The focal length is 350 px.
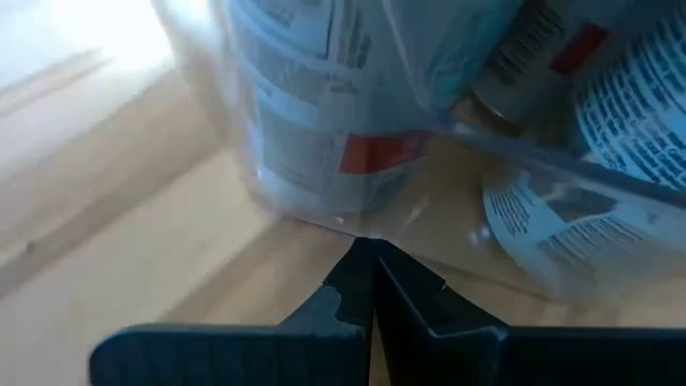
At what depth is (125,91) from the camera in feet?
0.39

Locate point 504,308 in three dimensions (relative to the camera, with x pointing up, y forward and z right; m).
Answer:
(-0.036, 0.109, 0.050)

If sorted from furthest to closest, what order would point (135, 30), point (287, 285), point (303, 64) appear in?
point (135, 30) → point (287, 285) → point (303, 64)

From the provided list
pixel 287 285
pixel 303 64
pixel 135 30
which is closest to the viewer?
pixel 303 64

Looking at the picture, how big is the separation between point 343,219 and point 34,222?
8.9 cm

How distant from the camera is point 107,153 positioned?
11.0 cm

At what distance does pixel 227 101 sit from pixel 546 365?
12.0 centimetres

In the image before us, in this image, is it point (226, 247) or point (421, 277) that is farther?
point (226, 247)

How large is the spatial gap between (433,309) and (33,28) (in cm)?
16.6

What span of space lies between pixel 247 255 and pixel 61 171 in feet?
0.21

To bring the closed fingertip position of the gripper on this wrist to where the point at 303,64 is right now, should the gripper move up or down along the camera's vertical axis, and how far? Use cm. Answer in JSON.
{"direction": "up", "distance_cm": 4.2}

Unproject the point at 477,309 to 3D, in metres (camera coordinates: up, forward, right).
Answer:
(-0.021, 0.064, 0.024)

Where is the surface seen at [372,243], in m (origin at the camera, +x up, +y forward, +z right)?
(-0.014, 0.101, 0.008)

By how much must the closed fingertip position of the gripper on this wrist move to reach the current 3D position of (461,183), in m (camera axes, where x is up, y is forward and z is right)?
(0.023, 0.011, 0.030)

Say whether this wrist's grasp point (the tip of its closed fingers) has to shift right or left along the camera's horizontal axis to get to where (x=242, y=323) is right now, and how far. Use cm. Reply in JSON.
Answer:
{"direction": "left", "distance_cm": 3.9}

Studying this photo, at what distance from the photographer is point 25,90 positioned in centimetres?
11.5

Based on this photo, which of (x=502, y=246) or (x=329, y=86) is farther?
(x=502, y=246)

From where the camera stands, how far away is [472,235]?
0.12m

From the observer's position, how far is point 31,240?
0.317 feet

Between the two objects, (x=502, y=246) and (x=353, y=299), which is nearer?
(x=353, y=299)

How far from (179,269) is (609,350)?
0.10 meters

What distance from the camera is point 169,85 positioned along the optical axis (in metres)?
0.12

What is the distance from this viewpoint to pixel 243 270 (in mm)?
102

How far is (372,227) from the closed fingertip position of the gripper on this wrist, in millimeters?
10

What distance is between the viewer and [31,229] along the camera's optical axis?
0.321ft

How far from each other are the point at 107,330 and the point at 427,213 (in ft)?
0.33

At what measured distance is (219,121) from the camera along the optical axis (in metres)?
0.12
